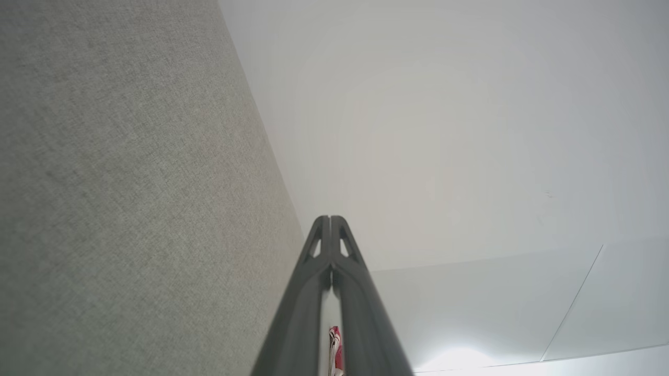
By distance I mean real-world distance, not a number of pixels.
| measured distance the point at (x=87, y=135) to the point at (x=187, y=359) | 16.8cm. |
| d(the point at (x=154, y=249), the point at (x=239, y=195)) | 12.4cm. |
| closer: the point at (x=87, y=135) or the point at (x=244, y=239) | The point at (x=87, y=135). |
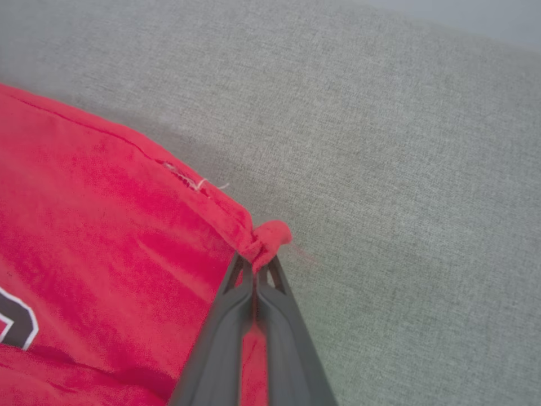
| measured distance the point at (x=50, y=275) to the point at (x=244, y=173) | 12.5cm. |
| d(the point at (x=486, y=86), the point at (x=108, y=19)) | 29.4cm. |
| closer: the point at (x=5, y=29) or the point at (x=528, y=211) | The point at (x=528, y=211). |
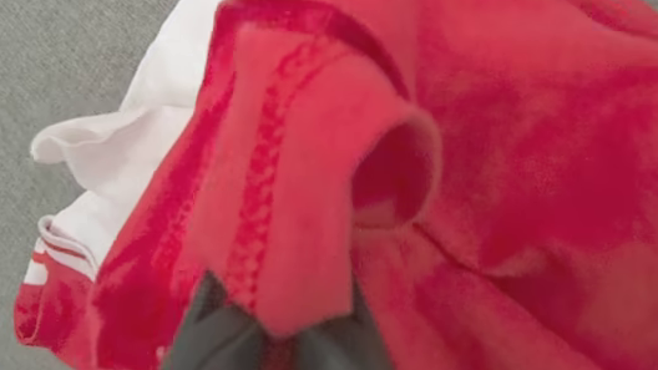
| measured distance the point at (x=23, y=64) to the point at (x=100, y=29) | 3.9cm. |
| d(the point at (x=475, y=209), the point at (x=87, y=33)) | 14.9cm. |
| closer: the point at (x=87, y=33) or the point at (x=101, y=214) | The point at (x=101, y=214). |
